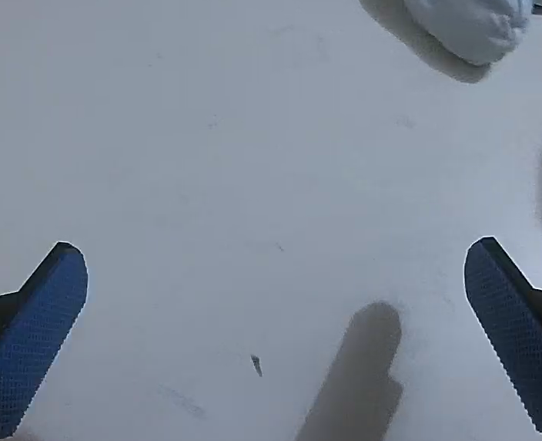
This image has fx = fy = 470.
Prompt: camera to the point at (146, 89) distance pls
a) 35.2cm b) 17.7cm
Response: b

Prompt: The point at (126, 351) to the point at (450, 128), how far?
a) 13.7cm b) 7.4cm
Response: a

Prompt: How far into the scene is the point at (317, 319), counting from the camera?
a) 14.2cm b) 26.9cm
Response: a

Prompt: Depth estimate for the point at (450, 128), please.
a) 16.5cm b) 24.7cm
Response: a

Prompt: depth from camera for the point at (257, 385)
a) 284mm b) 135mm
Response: b

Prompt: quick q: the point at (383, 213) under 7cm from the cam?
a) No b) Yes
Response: a

